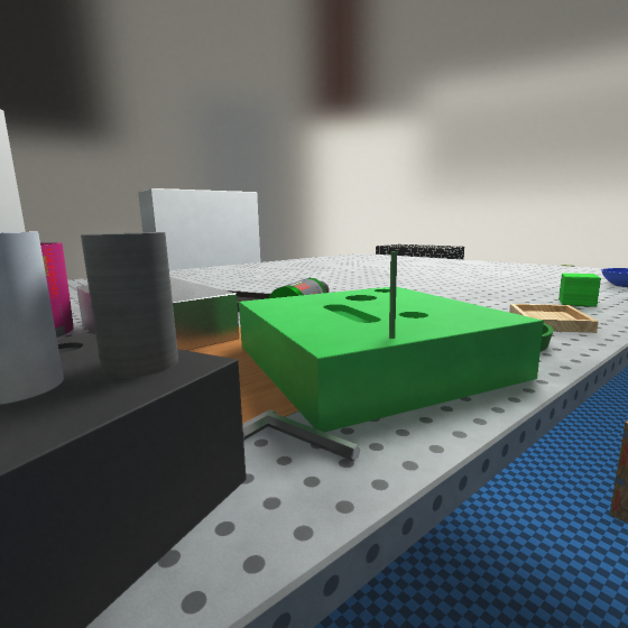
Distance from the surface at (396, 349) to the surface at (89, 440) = 194 mm
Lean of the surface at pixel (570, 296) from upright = 0°
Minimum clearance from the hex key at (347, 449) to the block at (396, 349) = 6 mm
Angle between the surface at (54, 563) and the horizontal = 90°
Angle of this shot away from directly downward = 77°
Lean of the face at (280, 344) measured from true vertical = 0°
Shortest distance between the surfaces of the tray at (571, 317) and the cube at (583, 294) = 72 mm
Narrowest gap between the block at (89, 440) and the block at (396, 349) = 62 mm
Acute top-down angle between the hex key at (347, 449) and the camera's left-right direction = 38°
